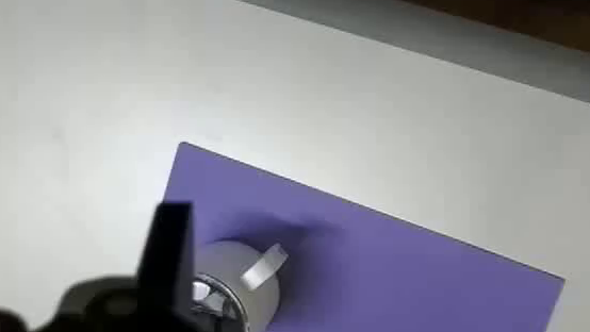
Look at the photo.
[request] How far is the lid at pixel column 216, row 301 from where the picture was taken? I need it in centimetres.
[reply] roughly 57.9 centimetres
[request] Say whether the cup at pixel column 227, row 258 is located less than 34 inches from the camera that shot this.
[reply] yep
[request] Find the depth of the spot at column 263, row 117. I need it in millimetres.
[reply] roughly 638 millimetres
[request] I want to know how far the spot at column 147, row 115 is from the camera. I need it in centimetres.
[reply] roughly 66.0 centimetres
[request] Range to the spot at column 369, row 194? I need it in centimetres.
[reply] roughly 62.9 centimetres
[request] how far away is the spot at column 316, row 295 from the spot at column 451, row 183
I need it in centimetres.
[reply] roughly 14.4 centimetres
